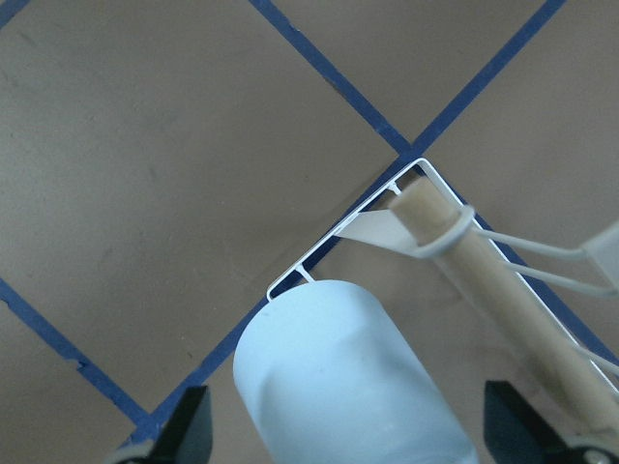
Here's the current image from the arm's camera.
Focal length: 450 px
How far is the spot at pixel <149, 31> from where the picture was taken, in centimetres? Around 28 cm.
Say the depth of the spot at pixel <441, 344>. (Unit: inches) Around 11 in.
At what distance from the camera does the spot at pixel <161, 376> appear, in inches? Around 11 in.
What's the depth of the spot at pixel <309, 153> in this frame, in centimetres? Around 28 cm.
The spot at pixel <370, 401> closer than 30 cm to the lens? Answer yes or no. Yes.
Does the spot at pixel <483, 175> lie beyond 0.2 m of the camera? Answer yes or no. Yes.
